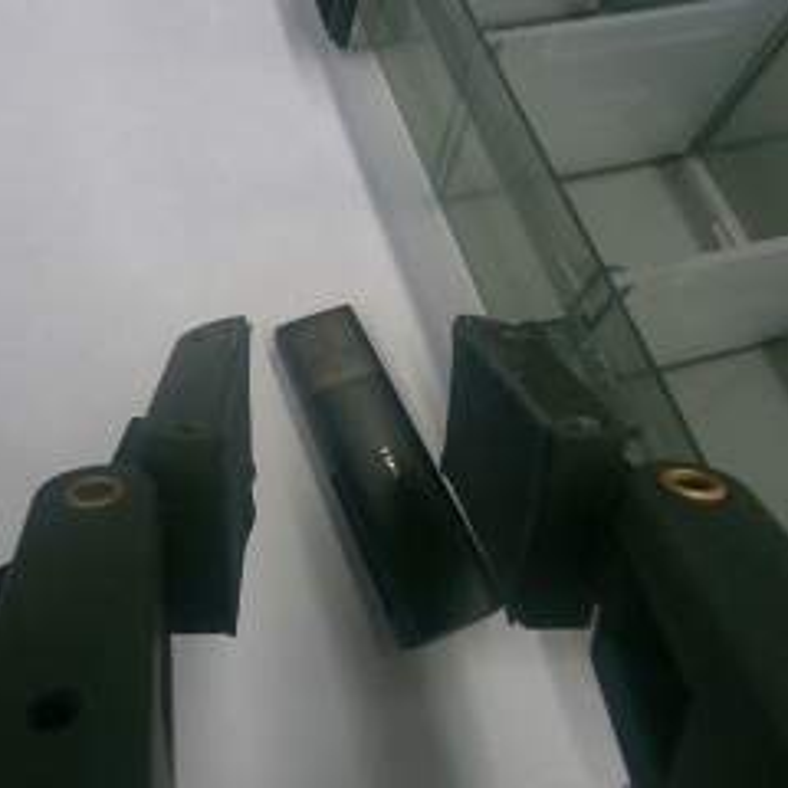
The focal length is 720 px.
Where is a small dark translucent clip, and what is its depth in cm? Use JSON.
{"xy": [389, 477], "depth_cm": 12.1}
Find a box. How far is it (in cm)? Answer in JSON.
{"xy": [756, 261], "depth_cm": 10.5}
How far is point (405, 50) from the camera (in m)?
0.147
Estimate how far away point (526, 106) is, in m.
0.133
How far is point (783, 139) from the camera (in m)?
0.138
